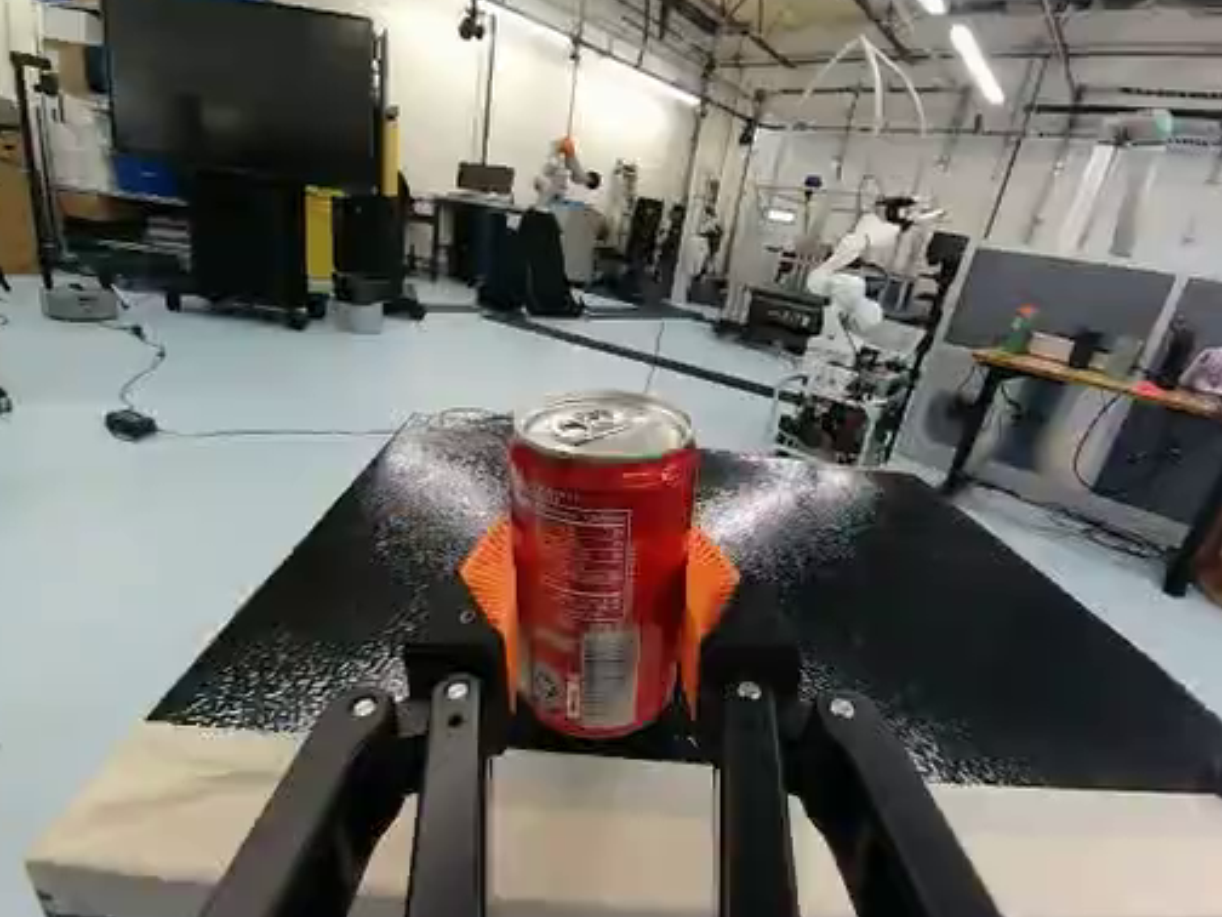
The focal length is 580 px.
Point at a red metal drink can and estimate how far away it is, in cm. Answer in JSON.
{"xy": [604, 576], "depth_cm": 16.9}
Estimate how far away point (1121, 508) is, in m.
2.75
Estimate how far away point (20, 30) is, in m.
3.68
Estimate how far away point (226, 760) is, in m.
0.19
